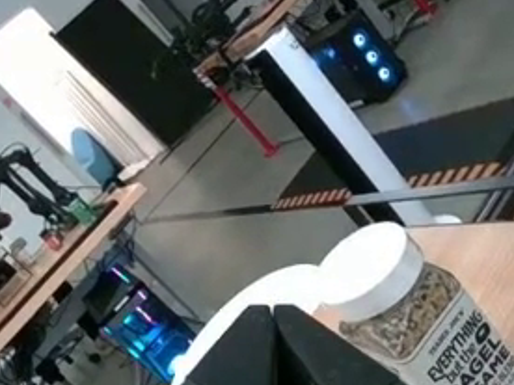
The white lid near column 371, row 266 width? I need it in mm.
40mm

